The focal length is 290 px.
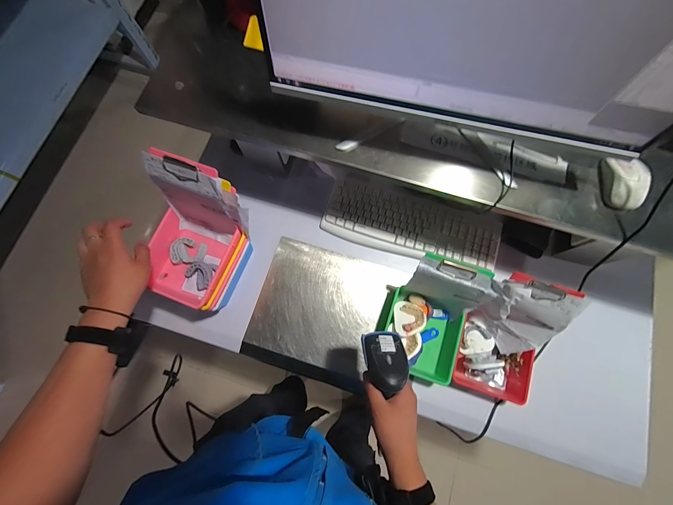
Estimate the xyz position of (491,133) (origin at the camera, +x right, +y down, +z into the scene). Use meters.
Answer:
(0.282, -0.217, 0.525)

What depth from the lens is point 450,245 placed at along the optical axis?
0.699m

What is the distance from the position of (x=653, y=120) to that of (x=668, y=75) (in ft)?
0.222

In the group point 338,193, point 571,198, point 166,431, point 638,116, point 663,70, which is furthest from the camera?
point 166,431

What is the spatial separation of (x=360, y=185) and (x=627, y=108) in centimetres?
47.6

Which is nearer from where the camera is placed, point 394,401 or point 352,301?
point 394,401

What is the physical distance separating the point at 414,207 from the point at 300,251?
0.989ft

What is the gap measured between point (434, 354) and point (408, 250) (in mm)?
242

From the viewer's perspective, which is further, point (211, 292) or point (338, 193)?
point (338, 193)

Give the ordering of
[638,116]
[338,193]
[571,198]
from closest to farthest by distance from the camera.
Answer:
[638,116], [571,198], [338,193]

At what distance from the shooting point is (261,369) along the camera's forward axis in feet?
4.841

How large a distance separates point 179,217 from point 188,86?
0.838 ft

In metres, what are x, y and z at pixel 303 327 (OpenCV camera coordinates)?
(-0.075, 0.173, 0.665)

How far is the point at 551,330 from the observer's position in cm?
55.5

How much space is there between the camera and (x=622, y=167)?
1.573 feet

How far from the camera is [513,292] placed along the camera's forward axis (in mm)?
514

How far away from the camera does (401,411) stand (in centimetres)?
42.1

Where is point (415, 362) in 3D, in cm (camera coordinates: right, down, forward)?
(17.5, 24.1, 63.5)

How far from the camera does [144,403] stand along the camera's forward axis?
1.257 metres

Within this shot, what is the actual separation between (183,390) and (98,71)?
1.916 metres

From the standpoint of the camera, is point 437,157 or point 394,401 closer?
point 394,401

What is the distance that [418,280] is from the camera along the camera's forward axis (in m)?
0.569

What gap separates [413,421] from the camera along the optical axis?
0.425m
